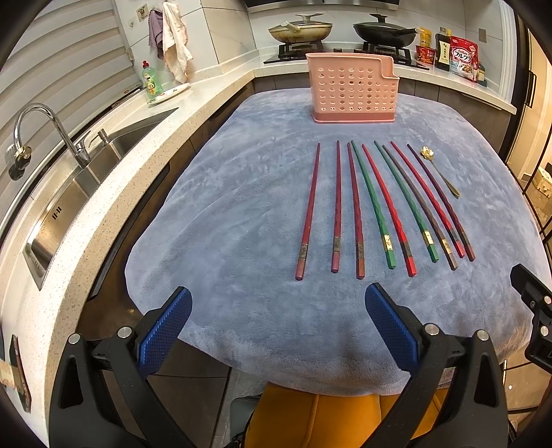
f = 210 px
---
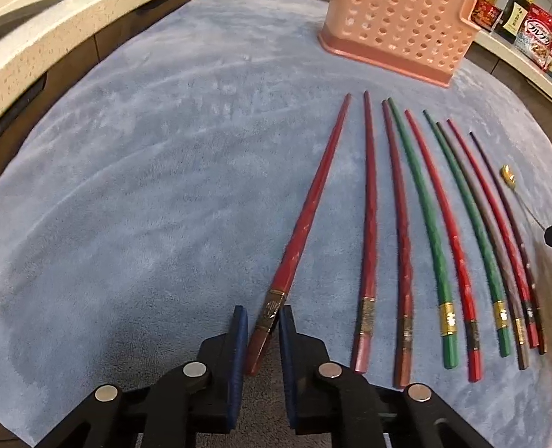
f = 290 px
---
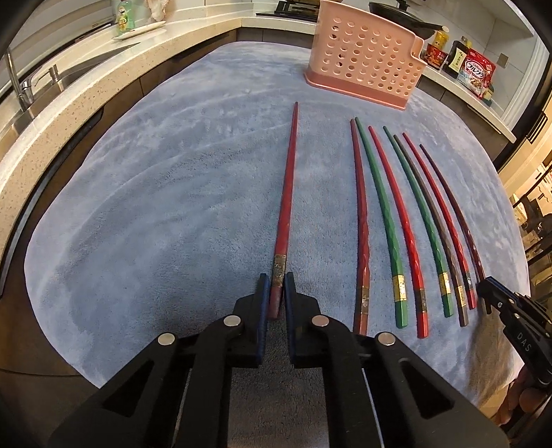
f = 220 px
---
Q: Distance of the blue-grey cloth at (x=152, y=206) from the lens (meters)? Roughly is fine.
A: 0.15 m
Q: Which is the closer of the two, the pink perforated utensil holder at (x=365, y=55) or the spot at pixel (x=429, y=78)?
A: the pink perforated utensil holder at (x=365, y=55)
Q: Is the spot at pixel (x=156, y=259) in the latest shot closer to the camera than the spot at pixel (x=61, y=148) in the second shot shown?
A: yes
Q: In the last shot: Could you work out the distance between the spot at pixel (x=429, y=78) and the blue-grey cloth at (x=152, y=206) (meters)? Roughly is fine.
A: 0.91 m
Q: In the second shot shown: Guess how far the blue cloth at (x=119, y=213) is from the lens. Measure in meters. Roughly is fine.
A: 0.15 m
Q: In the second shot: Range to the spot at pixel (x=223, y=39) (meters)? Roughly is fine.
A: 0.28 m
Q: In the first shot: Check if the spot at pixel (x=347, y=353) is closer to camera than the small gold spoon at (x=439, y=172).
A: yes
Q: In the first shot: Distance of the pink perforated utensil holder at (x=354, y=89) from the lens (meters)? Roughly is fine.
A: 0.33 m
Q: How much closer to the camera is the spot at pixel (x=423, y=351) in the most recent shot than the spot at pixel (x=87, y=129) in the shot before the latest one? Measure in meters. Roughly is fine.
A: 0.07 m
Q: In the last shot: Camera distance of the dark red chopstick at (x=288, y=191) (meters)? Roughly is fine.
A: 0.17 m
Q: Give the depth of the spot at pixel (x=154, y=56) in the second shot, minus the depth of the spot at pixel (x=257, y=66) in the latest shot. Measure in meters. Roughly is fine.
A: -0.05 m
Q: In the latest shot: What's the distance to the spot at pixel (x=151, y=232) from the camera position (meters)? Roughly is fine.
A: 0.14 m
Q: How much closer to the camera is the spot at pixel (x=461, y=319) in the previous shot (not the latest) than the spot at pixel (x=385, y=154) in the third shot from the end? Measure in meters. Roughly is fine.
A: 0.16 m
